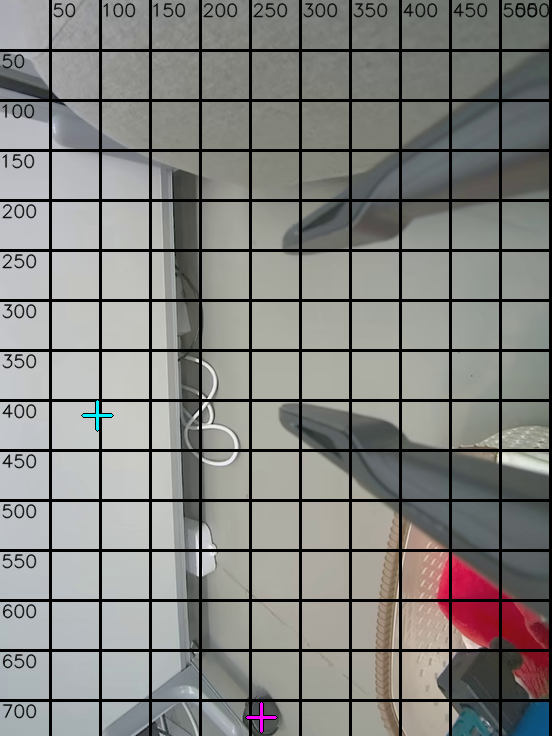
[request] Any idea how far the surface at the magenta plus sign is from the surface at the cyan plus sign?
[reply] ~59.1 centimeters
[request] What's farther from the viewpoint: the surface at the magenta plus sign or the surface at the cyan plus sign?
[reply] the surface at the magenta plus sign
